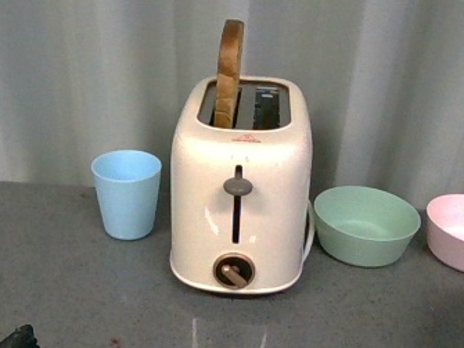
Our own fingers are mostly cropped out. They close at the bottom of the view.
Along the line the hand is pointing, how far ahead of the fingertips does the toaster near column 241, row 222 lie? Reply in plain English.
Looking down the gripper's axis, the fingertips are behind the toaster near column 241, row 222 by 0.359 metres.
